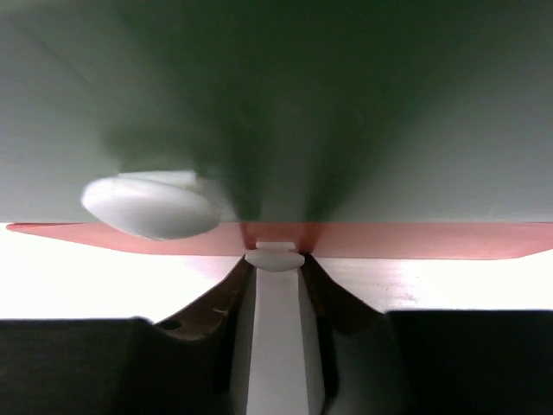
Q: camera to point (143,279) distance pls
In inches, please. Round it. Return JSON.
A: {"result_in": 7}
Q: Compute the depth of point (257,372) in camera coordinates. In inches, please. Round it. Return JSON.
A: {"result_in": 6}
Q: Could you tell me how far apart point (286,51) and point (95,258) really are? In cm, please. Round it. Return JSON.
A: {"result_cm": 19}
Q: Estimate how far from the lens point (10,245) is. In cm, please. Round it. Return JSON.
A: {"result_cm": 21}
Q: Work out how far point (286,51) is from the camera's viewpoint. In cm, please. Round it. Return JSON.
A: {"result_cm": 4}
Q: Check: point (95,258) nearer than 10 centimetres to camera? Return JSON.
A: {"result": false}
